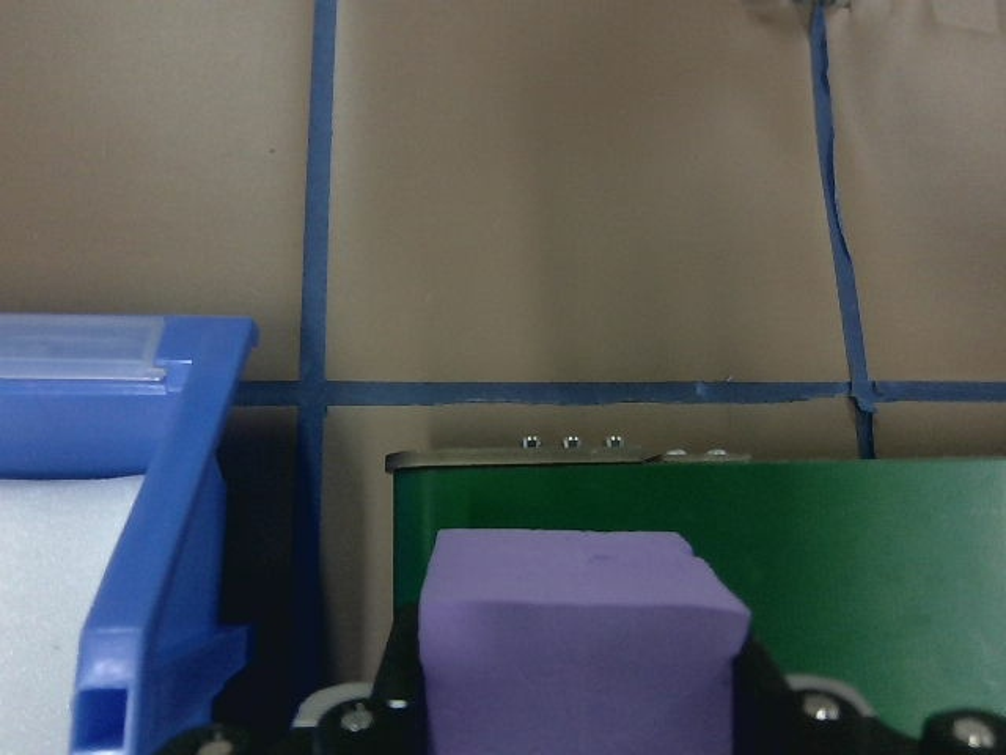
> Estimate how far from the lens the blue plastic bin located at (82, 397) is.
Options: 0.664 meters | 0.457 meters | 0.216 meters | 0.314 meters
0.216 meters
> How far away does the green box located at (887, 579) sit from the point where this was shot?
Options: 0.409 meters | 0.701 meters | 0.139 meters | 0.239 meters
0.239 meters
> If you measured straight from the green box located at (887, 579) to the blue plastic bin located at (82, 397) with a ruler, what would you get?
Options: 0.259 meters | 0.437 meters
0.259 meters
